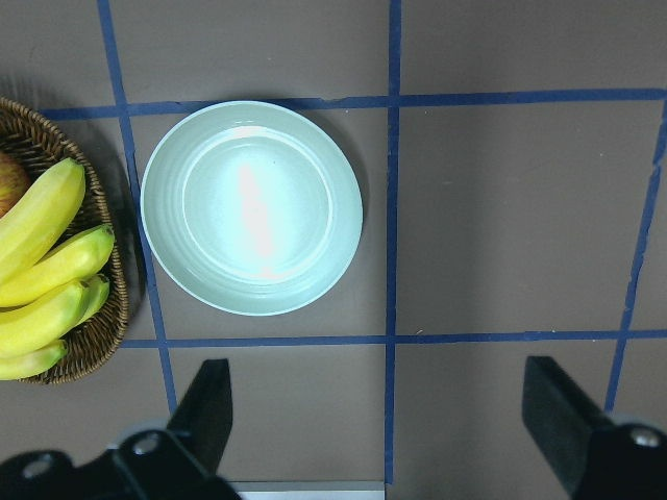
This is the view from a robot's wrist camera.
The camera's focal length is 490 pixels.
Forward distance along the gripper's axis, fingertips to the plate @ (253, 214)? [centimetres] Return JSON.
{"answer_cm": 29.7}

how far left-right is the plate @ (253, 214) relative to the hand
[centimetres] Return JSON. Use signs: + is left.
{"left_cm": 9.9}

